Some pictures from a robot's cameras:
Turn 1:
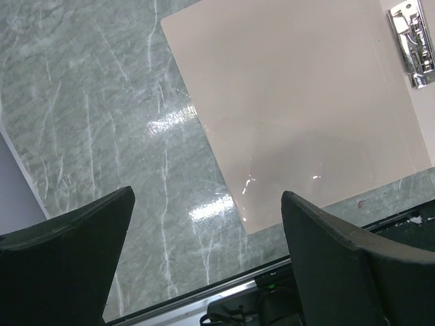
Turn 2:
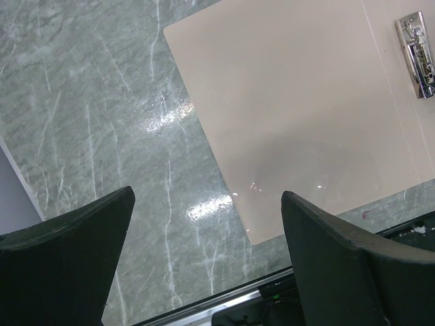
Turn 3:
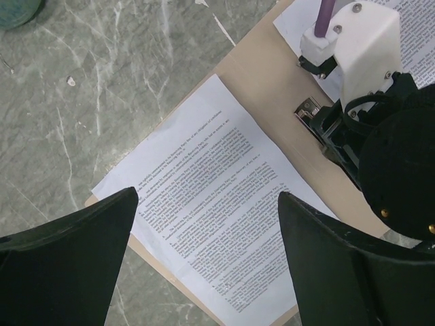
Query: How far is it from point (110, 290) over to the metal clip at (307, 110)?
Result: About 0.284 meters.
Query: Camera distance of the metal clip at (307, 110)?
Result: About 0.320 meters.
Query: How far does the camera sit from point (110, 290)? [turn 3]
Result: About 0.117 meters.
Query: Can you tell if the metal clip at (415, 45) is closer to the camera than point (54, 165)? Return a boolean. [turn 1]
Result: True
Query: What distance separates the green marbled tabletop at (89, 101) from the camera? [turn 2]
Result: About 0.349 meters.
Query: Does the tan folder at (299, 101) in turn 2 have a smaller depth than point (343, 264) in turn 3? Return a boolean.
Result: False
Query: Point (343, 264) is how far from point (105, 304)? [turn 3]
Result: About 0.096 meters.
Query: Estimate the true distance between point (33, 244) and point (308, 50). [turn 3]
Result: About 0.191 meters.
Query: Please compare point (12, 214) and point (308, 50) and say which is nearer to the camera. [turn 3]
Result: Point (308, 50).
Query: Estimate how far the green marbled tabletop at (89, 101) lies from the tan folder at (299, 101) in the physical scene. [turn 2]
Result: About 0.273 meters.
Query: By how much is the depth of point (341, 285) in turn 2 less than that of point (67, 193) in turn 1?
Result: 0.301 meters.
